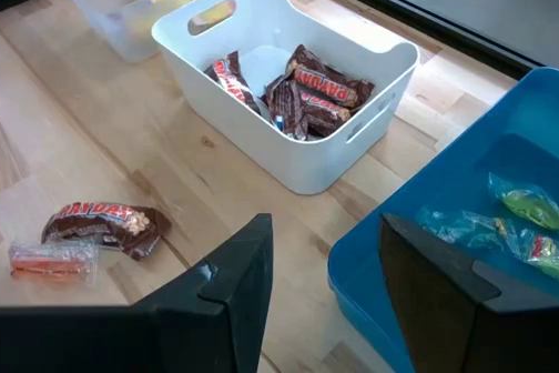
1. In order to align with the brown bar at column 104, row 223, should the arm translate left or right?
My answer: left.
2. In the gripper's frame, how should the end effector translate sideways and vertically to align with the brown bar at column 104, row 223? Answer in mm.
Shift 155 mm to the left and 73 mm down.
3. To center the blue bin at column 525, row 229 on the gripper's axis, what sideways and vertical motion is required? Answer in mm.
To line the gripper up with the blue bin at column 525, row 229 in its own frame, it should move 160 mm to the right and 82 mm down.
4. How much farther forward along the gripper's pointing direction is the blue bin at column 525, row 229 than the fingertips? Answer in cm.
14.5 cm from the fingertips.
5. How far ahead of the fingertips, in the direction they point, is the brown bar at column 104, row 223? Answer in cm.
Estimated 13.7 cm.
